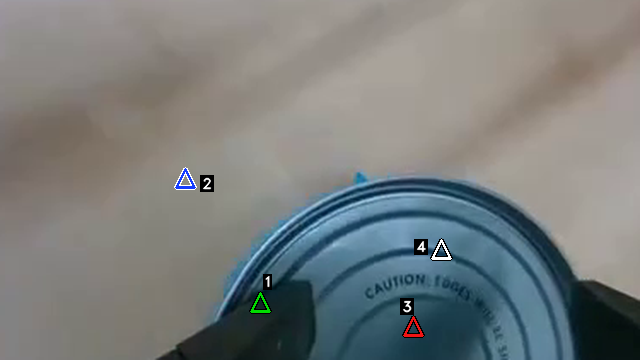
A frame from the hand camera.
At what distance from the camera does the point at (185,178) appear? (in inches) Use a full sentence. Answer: The distance from the camera to the point at (185,178) is 4.7 in.
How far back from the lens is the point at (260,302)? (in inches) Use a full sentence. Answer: The distance between the lens and the point at (260,302) is 3.7 in.
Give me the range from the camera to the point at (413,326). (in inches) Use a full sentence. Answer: From the lens, the point at (413,326) is about 4.3 in away.
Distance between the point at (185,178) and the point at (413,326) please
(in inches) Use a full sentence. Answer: Measured point to point, the point at (185,178) and the point at (413,326) are 2.2 in apart.
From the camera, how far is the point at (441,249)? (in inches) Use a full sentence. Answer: In camera coordinates, the point at (441,249) has a depth of 4.3 in.
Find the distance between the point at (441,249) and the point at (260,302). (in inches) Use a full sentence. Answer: The straight-line distance between the point at (441,249) and the point at (260,302) is 1.5 in.
